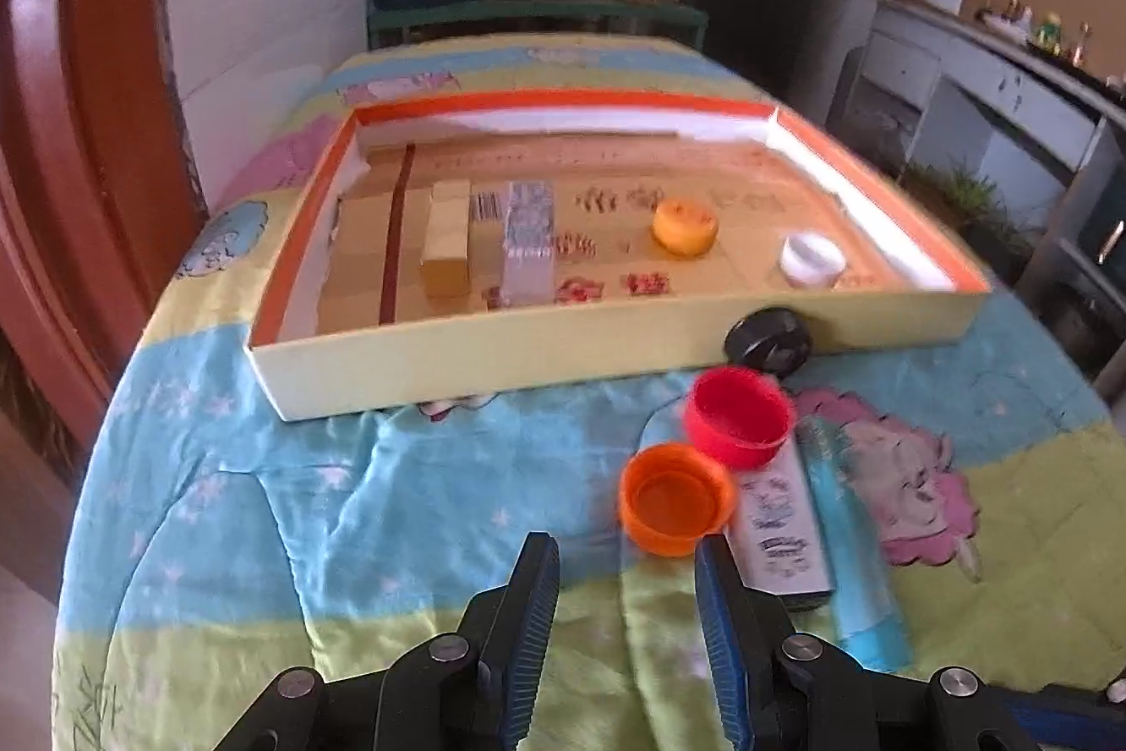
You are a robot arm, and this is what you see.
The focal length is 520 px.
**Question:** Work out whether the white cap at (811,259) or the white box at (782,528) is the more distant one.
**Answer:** The white cap is further.

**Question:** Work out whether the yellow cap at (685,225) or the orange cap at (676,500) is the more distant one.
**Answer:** The yellow cap is further.

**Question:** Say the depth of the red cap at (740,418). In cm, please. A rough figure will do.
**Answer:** It's about 15cm away.

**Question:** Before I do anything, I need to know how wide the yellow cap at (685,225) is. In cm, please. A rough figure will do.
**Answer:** Looks like 3cm.

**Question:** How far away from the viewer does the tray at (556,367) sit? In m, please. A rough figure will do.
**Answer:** Approximately 0.16m.

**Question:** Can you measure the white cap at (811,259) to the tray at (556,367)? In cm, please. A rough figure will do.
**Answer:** I'd say 14cm.

